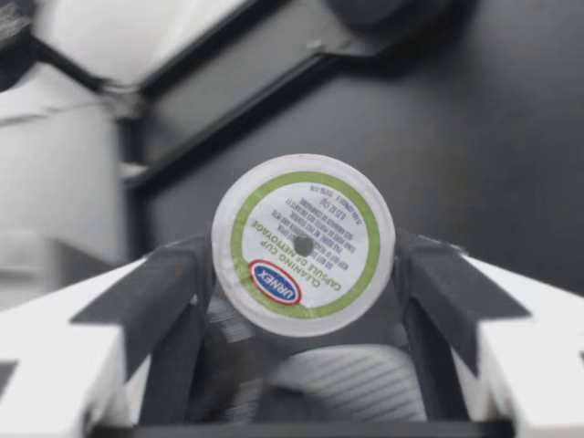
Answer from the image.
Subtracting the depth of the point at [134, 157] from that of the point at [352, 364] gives -0.323 m.
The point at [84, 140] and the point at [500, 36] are 0.562 m apart.
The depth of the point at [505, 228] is 0.468 m.
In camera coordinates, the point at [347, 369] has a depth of 0.480 m.
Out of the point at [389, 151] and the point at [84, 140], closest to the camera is the point at [389, 151].
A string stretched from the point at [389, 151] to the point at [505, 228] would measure 0.142 m.
